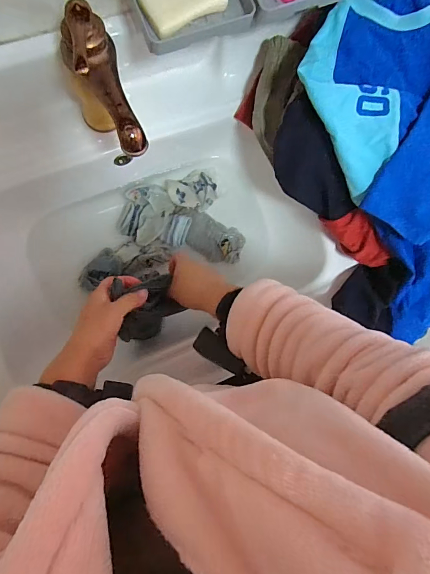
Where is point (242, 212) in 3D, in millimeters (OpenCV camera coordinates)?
(50, -138, 658)

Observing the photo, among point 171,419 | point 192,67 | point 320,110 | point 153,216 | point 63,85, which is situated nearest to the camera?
point 171,419

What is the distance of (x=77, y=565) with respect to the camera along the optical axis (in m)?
0.16

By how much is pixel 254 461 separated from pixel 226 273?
1.605 ft

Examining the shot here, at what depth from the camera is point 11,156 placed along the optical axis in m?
0.50

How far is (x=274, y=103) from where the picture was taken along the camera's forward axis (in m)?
0.52

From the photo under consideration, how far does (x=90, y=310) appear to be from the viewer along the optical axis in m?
0.43

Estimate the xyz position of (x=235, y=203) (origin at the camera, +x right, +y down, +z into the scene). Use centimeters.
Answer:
(3.7, -15.4, 65.5)

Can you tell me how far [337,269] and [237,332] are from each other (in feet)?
0.84

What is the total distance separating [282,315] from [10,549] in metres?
0.27

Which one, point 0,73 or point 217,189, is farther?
point 217,189

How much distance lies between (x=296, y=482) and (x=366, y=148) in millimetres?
415

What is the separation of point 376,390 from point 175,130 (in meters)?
0.51

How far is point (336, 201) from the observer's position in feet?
1.64

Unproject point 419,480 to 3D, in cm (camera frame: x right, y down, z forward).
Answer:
(9.3, 8.7, 17.1)

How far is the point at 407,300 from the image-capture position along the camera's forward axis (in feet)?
1.64

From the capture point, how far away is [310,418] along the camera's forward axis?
0.24 m

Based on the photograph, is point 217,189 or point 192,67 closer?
point 192,67

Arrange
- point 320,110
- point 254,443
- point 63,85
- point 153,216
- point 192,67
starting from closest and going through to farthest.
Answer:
point 254,443, point 320,110, point 63,85, point 192,67, point 153,216

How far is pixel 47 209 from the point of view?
1.848 feet

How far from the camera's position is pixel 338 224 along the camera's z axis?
517 mm

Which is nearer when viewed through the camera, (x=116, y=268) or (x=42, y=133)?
(x=42, y=133)

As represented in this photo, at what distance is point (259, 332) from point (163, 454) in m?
0.18
